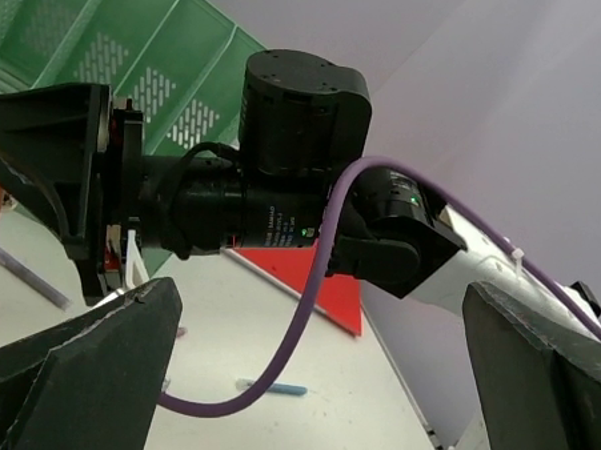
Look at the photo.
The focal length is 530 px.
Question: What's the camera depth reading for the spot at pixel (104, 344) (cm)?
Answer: About 10.8 centimeters.

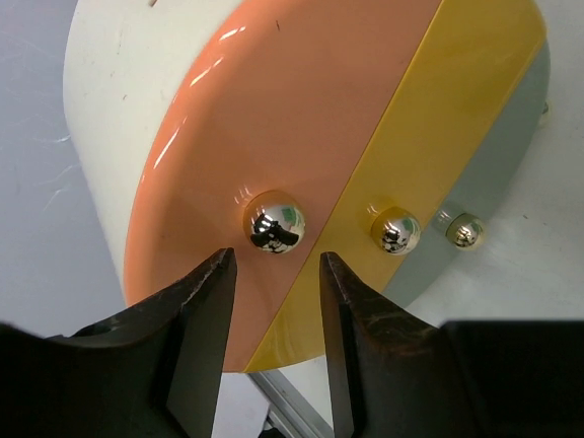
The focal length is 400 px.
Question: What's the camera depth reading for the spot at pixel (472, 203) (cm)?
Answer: About 25.0 centimeters.

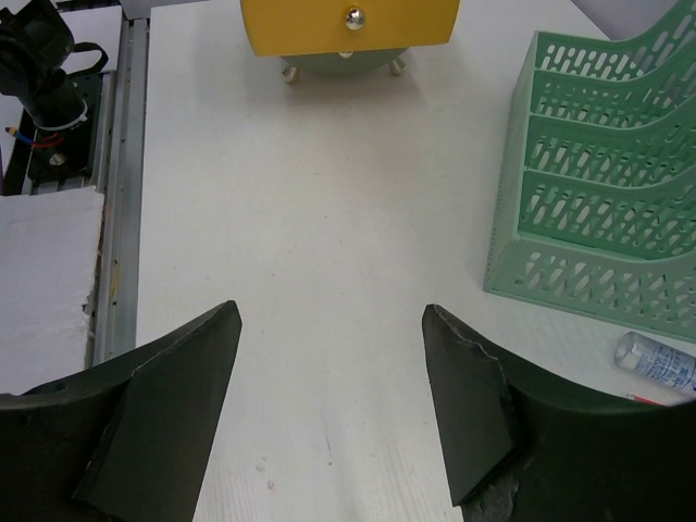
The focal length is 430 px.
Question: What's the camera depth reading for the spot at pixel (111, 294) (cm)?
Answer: About 42.8 centimeters.

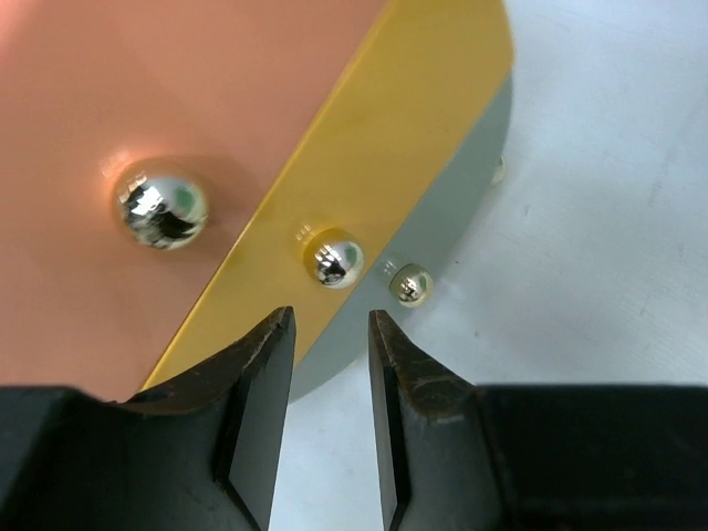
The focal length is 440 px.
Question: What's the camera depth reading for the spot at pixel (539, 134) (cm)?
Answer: About 26.7 centimeters.

